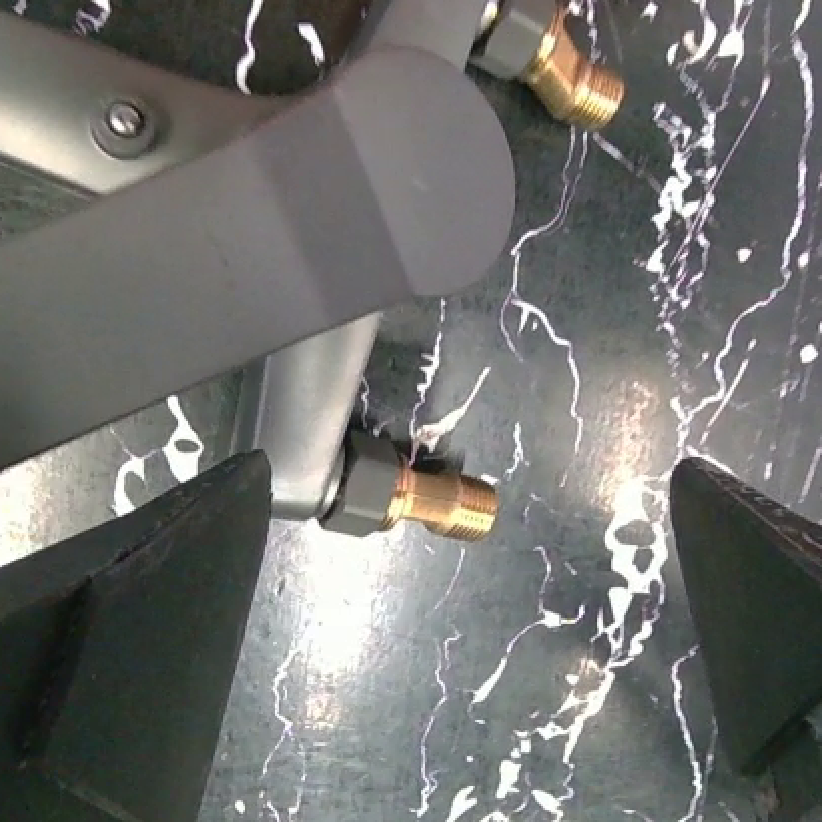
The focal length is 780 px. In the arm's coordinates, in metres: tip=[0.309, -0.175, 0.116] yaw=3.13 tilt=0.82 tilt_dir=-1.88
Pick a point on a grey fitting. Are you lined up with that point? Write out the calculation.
Grey fitting: pixel (526, 17)
Spot straight below the gripper: (368, 407)
Offset right in the image: about 0.039 m
Offset up in the image: about 0.115 m
Image right, in the arm's axes = (cos(yaw), sin(yaw)) = (cos(3.13), sin(3.13)) = (-1.000, 0.012)
Image up, in the arm's axes = (-sin(yaw), cos(yaw)) = (-0.012, -1.000)
Move = offset right * image right + offset up * image up = 0.039 * (-1.000, 0.012) + 0.115 * (-0.012, -1.000) = (-0.040, -0.115) m
New position = tip + move = (0.309, -0.175) + (-0.040, -0.115) = (0.269, -0.290) m
Distance to move = sqrt((-0.040)^2 + (-0.115)^2) = 0.122 m
Lined up (within 0.02 m)? 0.122 >= 0.02, so no
